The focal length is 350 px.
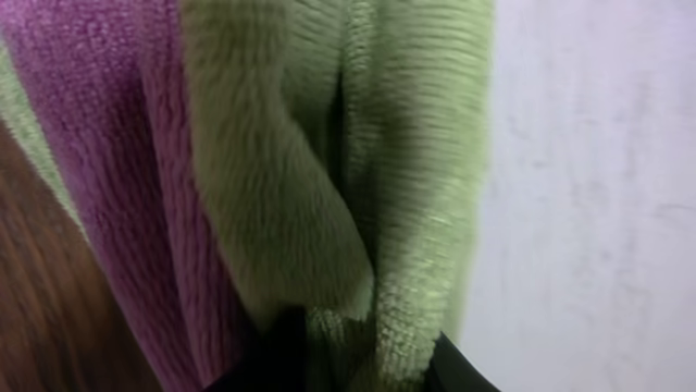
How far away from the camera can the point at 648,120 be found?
0.232 metres

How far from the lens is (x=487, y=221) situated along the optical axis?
1.000ft

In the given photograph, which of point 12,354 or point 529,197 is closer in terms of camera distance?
point 12,354

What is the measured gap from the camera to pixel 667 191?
0.783 ft

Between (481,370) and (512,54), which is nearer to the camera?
(512,54)

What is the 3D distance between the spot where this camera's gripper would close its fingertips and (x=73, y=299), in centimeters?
8.5

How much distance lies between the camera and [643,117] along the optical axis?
0.232 m

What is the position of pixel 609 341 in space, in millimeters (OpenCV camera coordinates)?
(214, 120, 290)

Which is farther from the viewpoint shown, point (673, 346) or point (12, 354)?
point (673, 346)

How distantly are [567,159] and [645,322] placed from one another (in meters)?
0.144

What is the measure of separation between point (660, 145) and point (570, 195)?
0.062 meters

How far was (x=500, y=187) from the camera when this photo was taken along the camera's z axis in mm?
290

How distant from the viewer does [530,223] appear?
0.948 ft

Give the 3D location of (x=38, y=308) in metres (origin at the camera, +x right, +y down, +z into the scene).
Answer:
(-0.090, 0.032, 0.100)

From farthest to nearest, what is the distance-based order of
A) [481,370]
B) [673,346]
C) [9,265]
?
[481,370], [673,346], [9,265]

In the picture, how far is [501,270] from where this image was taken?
12.35 inches

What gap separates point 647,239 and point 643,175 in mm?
48

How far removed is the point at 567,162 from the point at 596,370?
0.188m

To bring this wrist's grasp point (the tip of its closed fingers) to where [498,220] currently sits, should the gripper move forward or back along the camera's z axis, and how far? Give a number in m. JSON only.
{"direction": "forward", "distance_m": 0.205}

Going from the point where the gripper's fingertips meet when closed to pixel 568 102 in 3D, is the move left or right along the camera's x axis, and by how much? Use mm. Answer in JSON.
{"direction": "right", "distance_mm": 155}

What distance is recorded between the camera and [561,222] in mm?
278

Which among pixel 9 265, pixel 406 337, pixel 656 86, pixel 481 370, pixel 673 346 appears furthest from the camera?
pixel 481 370

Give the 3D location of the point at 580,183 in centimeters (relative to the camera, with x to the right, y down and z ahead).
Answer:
(17.1, -1.0, 26.3)

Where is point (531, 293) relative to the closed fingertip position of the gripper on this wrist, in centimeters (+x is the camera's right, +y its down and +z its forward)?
(15.9, 5.2, 21.3)

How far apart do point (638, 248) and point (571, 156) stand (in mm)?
84

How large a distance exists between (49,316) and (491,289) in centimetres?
31.4

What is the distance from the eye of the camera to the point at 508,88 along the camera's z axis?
263 mm
